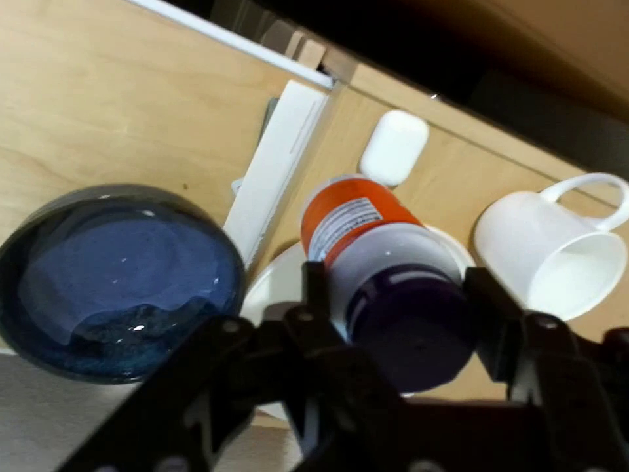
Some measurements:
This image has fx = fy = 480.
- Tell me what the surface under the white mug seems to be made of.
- It seems to be made of light-coloured wood.
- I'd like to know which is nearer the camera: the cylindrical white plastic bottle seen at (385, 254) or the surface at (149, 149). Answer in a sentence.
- Between the cylindrical white plastic bottle seen at (385, 254) and the surface at (149, 149), the lens is nearest to the cylindrical white plastic bottle seen at (385, 254).
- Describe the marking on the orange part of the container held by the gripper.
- A white label panel with small printed text
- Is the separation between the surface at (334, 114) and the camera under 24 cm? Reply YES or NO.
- NO.
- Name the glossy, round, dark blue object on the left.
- A bowl or dish
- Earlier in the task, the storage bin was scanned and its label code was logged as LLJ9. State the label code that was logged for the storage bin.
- LLJ9
